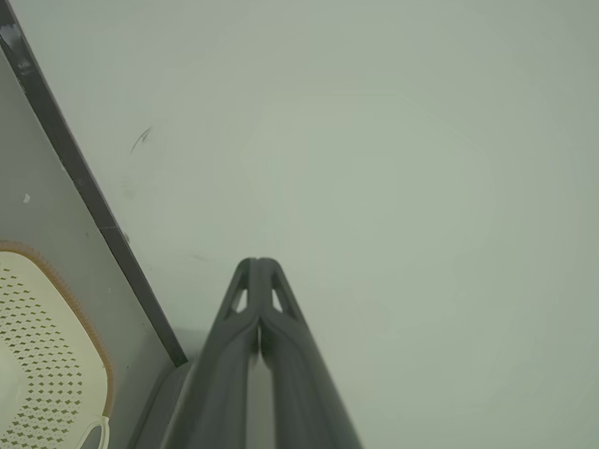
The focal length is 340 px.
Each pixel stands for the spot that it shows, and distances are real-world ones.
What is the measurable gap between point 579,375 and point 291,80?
84.4 cm

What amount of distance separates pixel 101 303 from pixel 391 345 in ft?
2.001

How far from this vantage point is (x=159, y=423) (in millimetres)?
650

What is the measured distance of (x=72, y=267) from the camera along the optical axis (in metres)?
0.578

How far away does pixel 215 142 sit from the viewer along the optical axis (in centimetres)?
54.6

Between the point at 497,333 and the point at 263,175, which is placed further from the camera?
the point at 497,333

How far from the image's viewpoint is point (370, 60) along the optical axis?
46.7 cm

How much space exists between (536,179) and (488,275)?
0.192m

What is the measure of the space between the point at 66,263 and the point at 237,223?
312 mm

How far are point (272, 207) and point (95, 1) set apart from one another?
40.7 cm

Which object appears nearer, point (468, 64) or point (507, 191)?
point (468, 64)

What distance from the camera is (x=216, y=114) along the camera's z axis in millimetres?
520

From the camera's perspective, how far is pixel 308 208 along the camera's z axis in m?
0.600

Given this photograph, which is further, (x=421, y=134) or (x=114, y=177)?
(x=114, y=177)

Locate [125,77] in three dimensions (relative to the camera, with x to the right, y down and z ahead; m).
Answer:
(-0.266, -0.227, 0.497)

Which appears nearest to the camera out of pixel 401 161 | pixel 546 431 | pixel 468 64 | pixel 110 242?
pixel 468 64

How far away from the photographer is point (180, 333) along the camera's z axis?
2.689ft

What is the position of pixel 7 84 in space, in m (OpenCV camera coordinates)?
(-0.457, -0.221, 0.478)

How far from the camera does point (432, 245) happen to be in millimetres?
619

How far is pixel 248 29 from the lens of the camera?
45.5 centimetres

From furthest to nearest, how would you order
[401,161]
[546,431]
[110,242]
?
[546,431] > [110,242] > [401,161]

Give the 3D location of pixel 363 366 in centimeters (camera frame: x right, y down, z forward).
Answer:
(14.6, 33.0, 81.2)

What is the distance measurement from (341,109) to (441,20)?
0.161 metres
